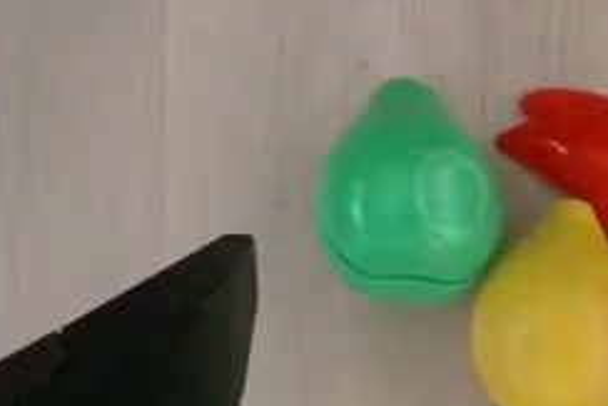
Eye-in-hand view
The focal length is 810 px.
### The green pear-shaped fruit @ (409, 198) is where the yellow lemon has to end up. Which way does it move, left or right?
Left

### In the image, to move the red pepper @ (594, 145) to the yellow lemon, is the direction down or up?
Down

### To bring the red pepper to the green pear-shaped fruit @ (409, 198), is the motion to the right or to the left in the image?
Left

